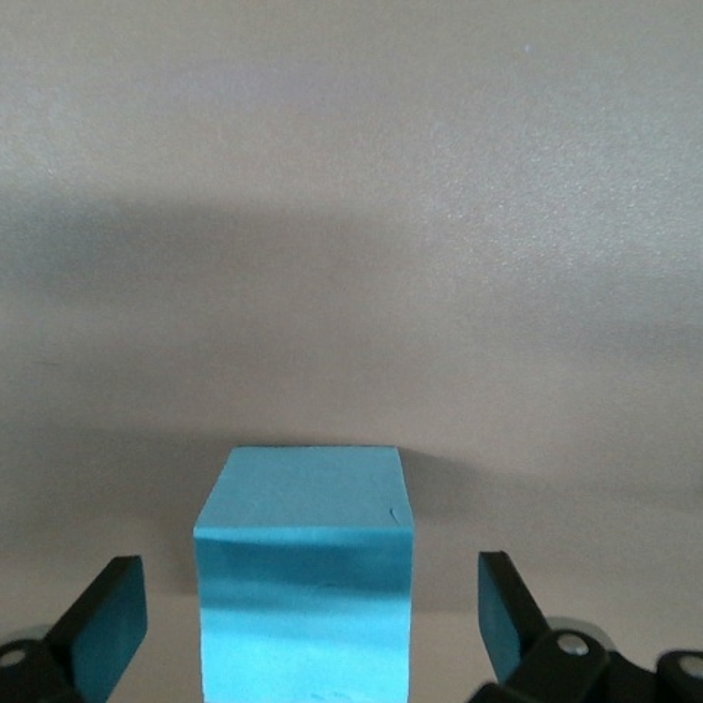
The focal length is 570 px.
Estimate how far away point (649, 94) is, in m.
0.18
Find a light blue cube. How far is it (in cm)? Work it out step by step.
Pixel: (303, 530)
Edge pixels: (198, 574), (410, 574)
Size in pixels = 410 - 198 = 212 px
Actual size ≈ 6.0 cm
Depth = focal length * actual size / size in pixels = 570 * 6.0 / 212 = 16.1 cm
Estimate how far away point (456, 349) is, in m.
0.20
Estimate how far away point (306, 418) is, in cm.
20.9
